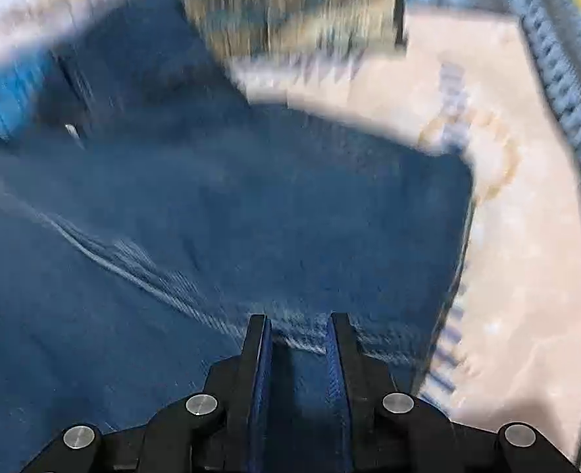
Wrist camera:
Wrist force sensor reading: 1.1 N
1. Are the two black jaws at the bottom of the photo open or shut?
The jaws are open, with a gap between their tips.
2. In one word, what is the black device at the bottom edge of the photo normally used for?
Grasping
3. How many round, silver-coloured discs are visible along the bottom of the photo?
There are four round, silver-coloured discs.
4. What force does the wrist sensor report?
1.1 N
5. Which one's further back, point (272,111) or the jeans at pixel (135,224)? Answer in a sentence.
Point (272,111) is the farther one.
